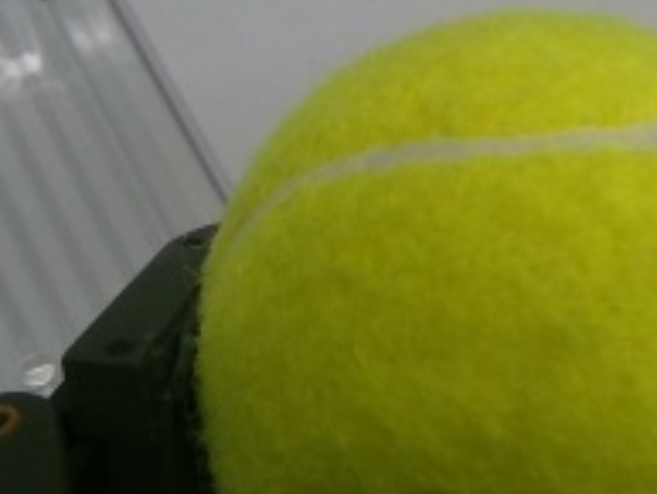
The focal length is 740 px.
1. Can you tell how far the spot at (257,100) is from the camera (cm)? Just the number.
24.3
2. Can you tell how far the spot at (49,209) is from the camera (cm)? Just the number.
22.2
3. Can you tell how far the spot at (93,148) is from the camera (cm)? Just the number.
23.1
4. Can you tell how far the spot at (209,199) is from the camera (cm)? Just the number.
22.9
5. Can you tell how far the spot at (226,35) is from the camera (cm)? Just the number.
25.2
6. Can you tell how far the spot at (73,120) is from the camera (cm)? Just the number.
23.4
